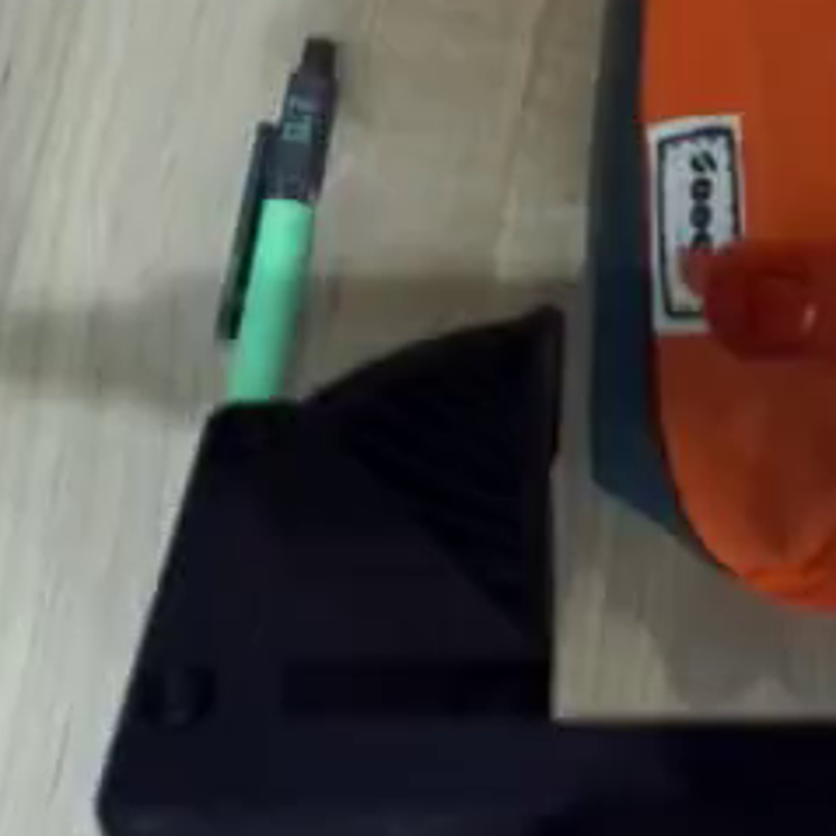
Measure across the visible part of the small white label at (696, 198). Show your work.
Real size ≈ 3.6 cm
Edges: (694, 120), (700, 330)
Apparent size = √((700 - 694)² + (330 - 120)²) = 210 px
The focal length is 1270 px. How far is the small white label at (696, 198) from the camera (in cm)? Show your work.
Depth = focal length × real size / apparent size = 1270 × 3.6 / 210 = 21.8 cm
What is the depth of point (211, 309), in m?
0.25
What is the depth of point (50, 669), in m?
0.24
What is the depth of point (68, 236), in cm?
25.2
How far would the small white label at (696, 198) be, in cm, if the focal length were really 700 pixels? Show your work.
Depth = focal length × real size / apparent size = 700 × 3.6 / 210 = 12.0 cm
